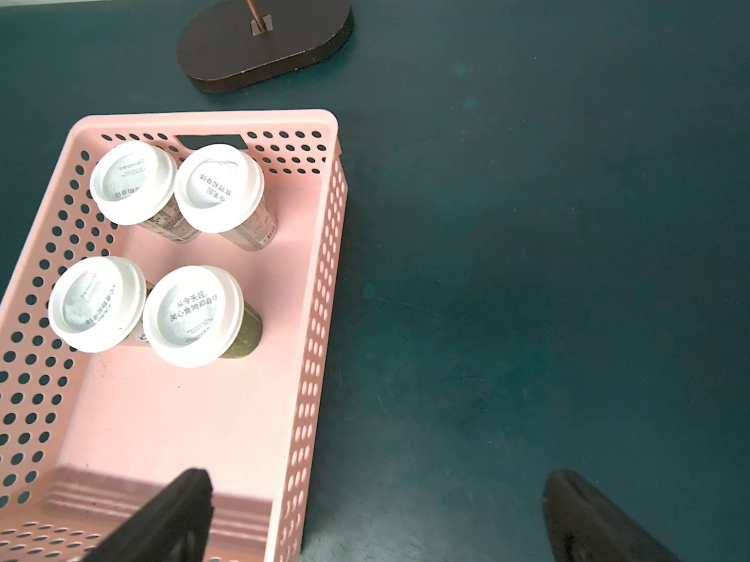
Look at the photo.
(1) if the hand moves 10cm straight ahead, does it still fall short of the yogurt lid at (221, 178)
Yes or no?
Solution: yes
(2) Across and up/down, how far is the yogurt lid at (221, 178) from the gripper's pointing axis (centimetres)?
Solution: left: 13cm, then up: 4cm
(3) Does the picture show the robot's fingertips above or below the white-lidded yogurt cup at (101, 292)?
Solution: below
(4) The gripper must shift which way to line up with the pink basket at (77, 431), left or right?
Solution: left
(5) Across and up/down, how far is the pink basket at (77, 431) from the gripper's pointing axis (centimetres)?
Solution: left: 27cm, then down: 16cm
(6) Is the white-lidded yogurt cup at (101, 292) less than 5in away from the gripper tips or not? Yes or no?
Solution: no
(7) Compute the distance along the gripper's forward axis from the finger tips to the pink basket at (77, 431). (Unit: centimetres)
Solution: 17cm
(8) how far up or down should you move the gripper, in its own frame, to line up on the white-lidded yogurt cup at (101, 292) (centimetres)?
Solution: down: 4cm
